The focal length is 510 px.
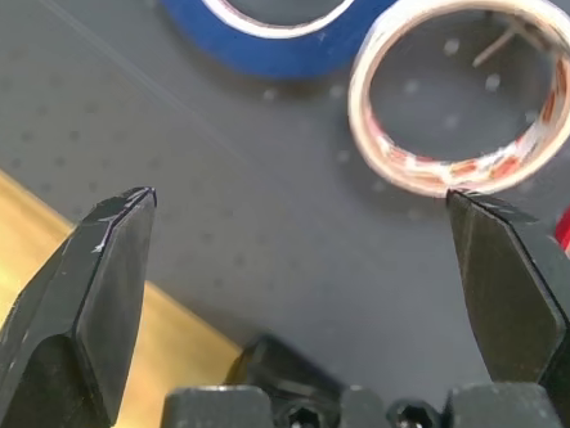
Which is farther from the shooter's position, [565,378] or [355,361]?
[355,361]

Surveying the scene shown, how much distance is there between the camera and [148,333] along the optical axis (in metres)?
0.310

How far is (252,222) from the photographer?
0.959 feet

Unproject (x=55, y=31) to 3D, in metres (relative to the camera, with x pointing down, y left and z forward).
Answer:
(-0.098, 0.122, 0.259)

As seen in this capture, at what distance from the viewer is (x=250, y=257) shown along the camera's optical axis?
1.002 ft

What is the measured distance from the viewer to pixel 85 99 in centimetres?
27.6

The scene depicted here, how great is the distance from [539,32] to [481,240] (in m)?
0.131

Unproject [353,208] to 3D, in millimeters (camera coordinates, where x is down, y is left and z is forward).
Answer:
(-3, -36, 274)

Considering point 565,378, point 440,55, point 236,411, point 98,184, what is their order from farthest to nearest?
point 98,184 > point 440,55 > point 565,378 > point 236,411

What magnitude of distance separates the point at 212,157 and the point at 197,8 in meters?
0.082

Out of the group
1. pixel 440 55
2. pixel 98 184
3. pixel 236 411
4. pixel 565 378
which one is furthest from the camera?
pixel 98 184

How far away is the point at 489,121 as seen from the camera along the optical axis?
23.4 cm

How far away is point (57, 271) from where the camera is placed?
0.085 m

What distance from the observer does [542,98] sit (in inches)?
8.76

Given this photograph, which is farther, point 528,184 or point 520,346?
point 528,184

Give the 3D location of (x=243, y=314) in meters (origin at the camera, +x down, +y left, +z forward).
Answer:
(0.064, 0.027, 0.329)

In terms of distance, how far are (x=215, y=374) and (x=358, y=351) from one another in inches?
3.53

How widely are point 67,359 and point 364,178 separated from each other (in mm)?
204

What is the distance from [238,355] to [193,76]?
18.7 cm

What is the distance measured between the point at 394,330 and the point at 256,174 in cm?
12.5

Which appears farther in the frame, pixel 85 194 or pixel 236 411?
pixel 85 194

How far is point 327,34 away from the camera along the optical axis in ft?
0.718

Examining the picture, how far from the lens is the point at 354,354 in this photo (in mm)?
325
